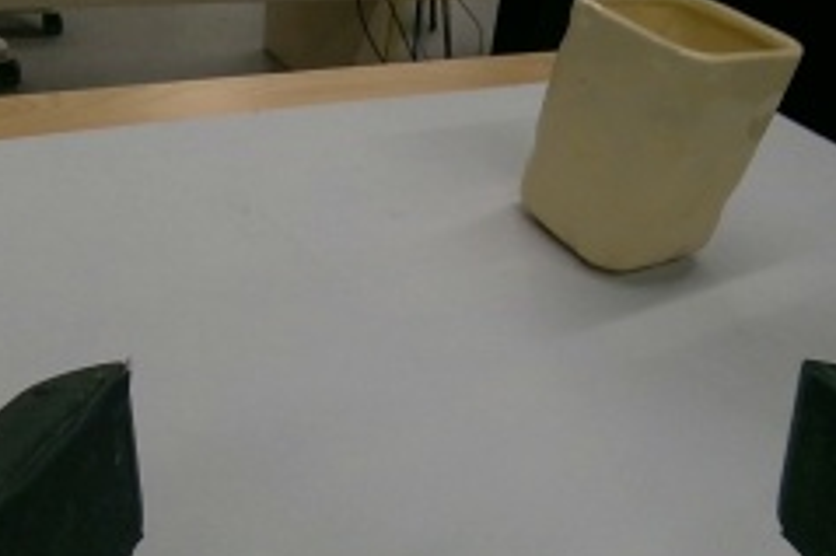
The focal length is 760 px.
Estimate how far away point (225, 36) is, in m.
2.099
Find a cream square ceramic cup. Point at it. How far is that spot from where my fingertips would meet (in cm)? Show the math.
Where the fingertips would meet: pixel (446, 403), depth ≈ 11.4 cm
Cream square ceramic cup: pixel (673, 75), depth ≈ 29.9 cm
Forward = object depth - fingertip depth = 29.9 - 11.4 = 18.5 cm
Right of the fingertips ≈ 10.6 cm
Down from the fingertips ≈ -11.8 cm
Total distance = √(forward² + right² + down²) = √(18.5² + 10.6² + (-11.8)²) = 24.4 cm
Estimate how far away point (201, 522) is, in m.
0.228
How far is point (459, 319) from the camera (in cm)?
32.2
